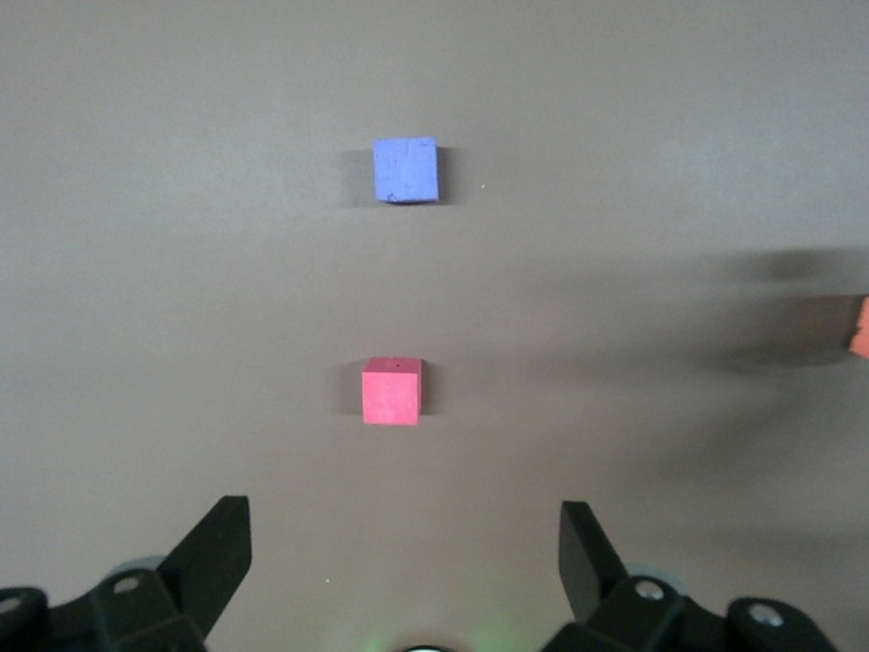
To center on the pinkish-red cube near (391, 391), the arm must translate left.
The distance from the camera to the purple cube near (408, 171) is fifty-one centimetres.
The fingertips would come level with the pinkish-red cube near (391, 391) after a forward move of forty centimetres.
